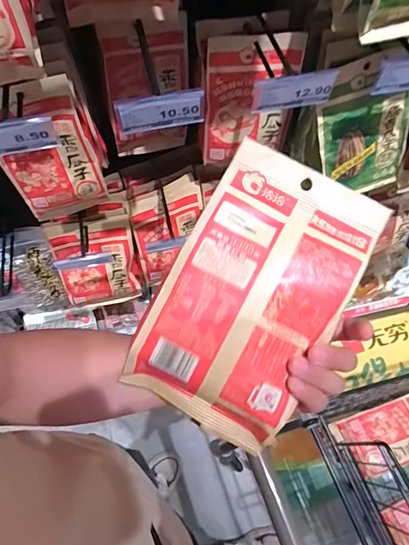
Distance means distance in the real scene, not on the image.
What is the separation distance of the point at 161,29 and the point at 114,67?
0.093m

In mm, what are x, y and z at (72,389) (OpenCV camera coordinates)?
(-113, 100, 331)

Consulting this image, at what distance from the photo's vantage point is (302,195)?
1.066ft

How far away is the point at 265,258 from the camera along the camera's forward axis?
30.8cm

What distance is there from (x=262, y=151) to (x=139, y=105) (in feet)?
0.567

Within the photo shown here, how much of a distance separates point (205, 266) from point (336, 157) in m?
0.420

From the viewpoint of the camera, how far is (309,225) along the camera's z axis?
1.054 feet

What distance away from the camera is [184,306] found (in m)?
0.310

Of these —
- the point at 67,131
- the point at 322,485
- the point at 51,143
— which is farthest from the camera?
the point at 322,485

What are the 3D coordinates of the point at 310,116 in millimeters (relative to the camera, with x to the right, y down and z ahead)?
(178, -262, 649)

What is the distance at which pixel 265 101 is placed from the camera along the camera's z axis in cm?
46.0

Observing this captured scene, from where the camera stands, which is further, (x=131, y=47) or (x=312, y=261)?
(x=131, y=47)

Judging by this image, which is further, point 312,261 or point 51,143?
point 51,143

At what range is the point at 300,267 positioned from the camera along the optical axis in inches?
12.03

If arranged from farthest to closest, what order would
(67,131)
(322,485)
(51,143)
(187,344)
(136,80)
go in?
(322,485) > (136,80) > (67,131) > (51,143) > (187,344)

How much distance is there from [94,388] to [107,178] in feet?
1.963

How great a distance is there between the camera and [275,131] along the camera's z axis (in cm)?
66.3

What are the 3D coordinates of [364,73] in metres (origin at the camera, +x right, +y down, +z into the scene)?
(0.222, -0.277, 0.539)

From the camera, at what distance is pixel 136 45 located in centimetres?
58.6

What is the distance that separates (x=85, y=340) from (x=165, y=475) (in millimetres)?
1005

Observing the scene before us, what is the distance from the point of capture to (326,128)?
58.5 cm

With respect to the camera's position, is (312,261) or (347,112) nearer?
(312,261)

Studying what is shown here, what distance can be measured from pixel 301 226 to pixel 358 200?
0.053 meters
